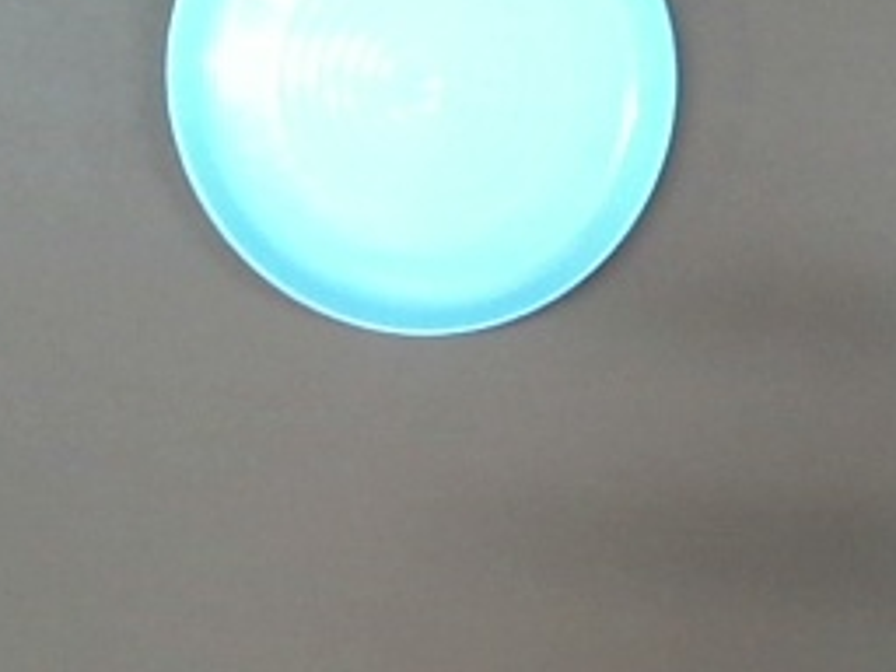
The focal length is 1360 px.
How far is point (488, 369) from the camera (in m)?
0.53
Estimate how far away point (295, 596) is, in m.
0.55
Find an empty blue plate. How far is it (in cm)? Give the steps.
Pixel: (425, 75)
Edges: (166, 75), (677, 75)
Apparent span = 677 - 166 = 511 px
Actual span ≈ 18.6 cm
Depth = focal length * actual span / apparent span = 1360 * 18.6 / 511 = 49.5 cm
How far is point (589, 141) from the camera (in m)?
0.51
